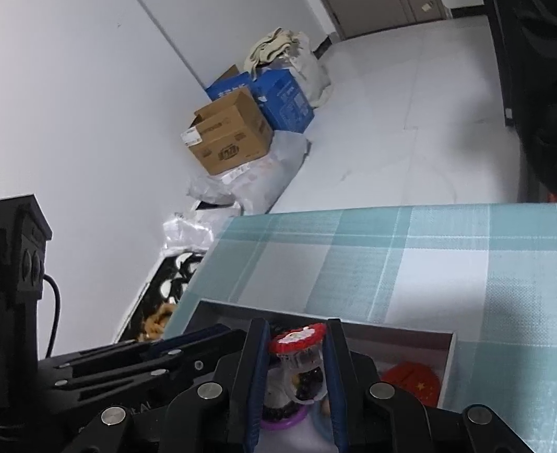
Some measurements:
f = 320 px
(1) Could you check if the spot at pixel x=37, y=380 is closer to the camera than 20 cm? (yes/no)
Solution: yes
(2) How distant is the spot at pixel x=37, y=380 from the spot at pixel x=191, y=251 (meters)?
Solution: Around 1.019 m.
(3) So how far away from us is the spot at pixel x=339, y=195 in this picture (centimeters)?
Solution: I'd estimate 100.9 cm.
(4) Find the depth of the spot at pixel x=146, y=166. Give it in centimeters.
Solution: Its depth is about 109.8 cm.
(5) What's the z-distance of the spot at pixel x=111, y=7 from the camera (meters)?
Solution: It's about 0.889 m away.
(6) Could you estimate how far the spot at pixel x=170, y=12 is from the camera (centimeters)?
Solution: Roughly 111.0 cm.
